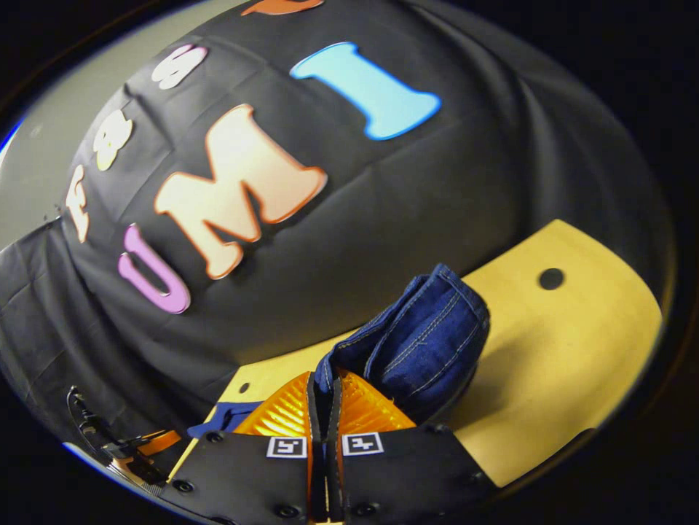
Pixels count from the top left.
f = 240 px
I'm wondering how far the surface at [223, 231] is from the jeans at [425, 335]. (in cm) No need to be exact.
Answer: 49
At what distance from the camera does the jeans at [425, 335] appear? (in cm) No need to be exact.
Answer: 13
How far away does the surface at [294, 123] sit from the point where this was shot? (in cm) No need to be exact.
Answer: 38
Tell me how far into the scene the surface at [517, 249] sits, measured from the camera. (in cm) No need to be exact.
Answer: 41
